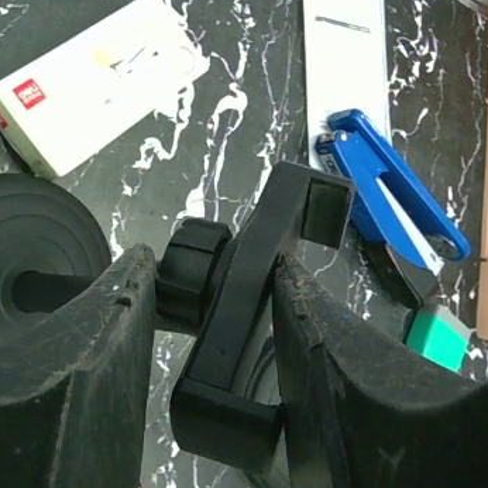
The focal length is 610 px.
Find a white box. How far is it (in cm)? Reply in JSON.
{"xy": [61, 107], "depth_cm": 30.6}
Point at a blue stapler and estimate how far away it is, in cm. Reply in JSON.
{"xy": [411, 234], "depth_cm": 44.0}
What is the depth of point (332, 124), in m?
0.430
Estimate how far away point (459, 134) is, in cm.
52.3
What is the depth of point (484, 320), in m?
0.499
